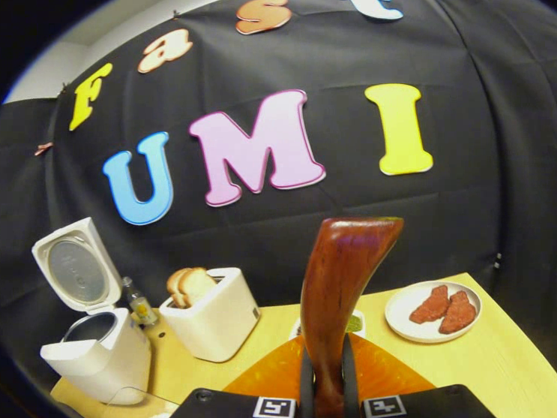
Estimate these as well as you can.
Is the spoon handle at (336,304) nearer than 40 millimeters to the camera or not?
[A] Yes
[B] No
[B] No
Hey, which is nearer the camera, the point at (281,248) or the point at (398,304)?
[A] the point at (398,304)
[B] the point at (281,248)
[A] the point at (398,304)
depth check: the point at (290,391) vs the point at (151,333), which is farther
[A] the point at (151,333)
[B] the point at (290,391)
[A] the point at (151,333)
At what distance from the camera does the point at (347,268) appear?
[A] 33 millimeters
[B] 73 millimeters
[B] 73 millimeters
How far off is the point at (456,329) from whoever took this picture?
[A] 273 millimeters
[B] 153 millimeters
[A] 273 millimeters
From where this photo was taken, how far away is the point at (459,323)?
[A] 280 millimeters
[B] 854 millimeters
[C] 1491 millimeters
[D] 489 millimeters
[A] 280 millimeters
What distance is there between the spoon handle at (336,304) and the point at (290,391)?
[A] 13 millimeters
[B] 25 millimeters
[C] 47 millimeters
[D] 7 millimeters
[C] 47 millimeters
